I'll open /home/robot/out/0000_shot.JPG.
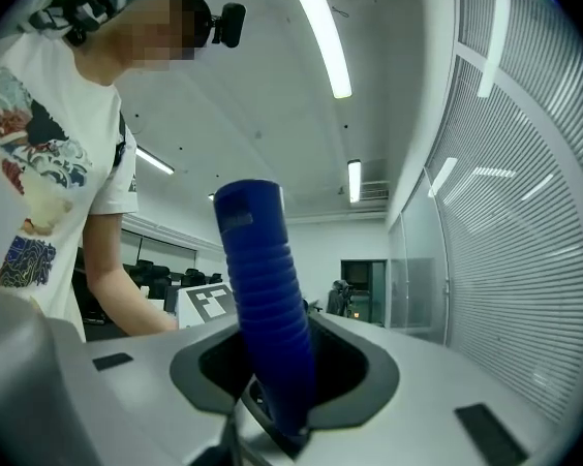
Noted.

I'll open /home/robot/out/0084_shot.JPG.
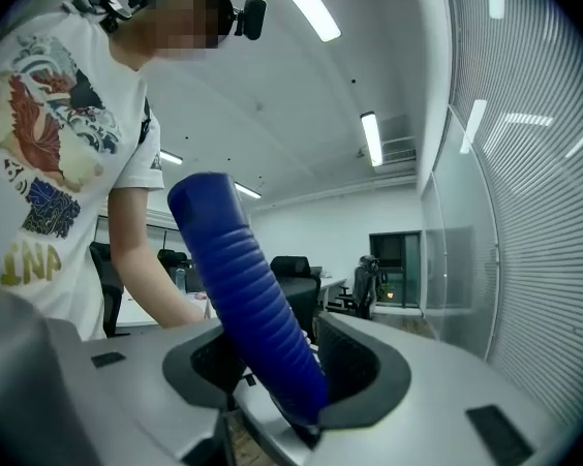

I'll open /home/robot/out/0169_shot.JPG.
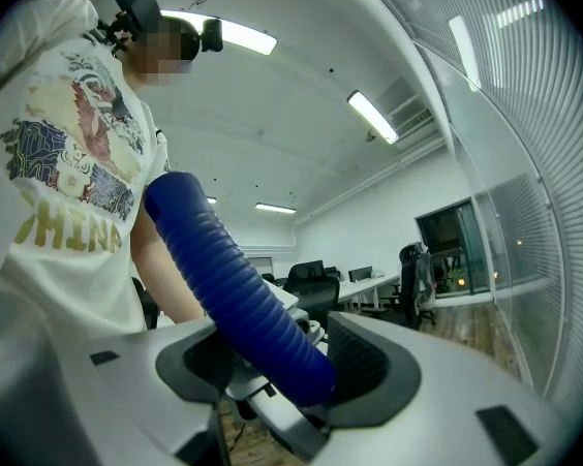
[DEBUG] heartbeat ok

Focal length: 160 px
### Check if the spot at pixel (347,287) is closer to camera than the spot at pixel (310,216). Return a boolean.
True

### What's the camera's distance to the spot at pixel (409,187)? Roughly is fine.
3.0 m, roughly.

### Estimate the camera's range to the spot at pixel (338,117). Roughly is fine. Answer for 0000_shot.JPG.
It's 2.3 m away.

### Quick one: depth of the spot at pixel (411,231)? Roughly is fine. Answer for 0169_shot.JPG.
About 3.0 m.

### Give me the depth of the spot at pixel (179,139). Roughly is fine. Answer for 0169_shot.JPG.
It's roughly 2.4 m from the lens.

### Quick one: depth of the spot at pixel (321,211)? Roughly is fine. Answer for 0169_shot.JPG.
The spot at pixel (321,211) sits about 4.9 m away.

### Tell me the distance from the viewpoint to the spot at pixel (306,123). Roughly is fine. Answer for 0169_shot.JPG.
The depth is 2.7 m.

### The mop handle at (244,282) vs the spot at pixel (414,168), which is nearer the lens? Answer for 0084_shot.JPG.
It looks like the mop handle at (244,282) is nearer.

